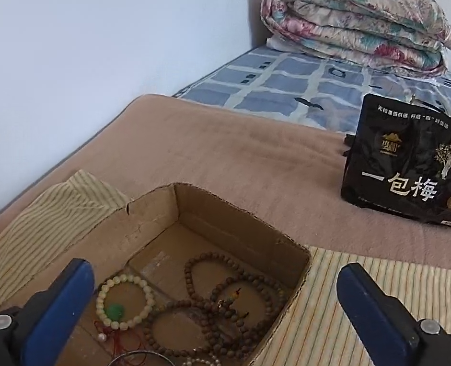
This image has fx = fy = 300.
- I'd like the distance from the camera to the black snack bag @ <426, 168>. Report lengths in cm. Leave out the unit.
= 30.8
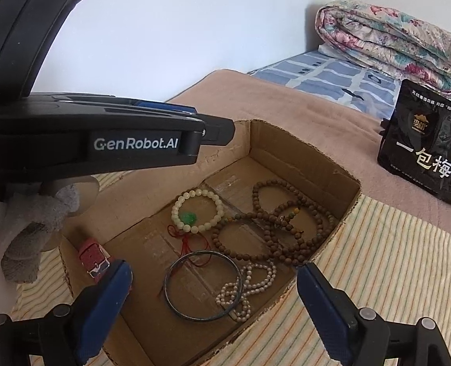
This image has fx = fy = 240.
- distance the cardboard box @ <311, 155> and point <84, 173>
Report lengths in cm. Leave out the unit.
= 23.5
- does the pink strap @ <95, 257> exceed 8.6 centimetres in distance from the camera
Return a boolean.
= true
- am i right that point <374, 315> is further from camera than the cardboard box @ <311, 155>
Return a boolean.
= false
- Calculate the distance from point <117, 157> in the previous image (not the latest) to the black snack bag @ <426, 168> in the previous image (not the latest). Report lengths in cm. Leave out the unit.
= 44.5
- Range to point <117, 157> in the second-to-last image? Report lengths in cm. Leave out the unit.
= 44.4
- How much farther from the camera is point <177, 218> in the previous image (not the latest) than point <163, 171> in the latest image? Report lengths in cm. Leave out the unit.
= 7.7
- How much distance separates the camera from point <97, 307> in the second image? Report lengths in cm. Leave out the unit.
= 6.9
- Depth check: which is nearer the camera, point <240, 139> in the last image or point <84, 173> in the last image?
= point <84, 173> in the last image
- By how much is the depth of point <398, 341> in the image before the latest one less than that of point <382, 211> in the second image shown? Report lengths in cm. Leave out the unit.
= 19.7
